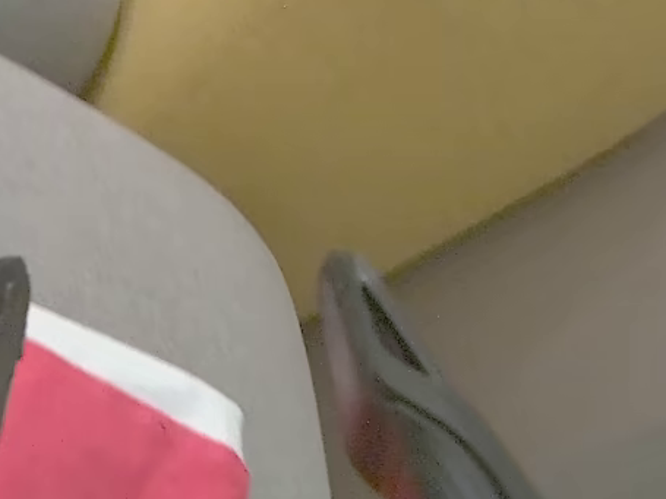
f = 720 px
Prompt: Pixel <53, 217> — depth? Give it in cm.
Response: 29.7 centimeters

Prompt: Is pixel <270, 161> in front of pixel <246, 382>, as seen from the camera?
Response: nope

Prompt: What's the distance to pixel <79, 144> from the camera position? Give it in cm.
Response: 34.3 centimeters

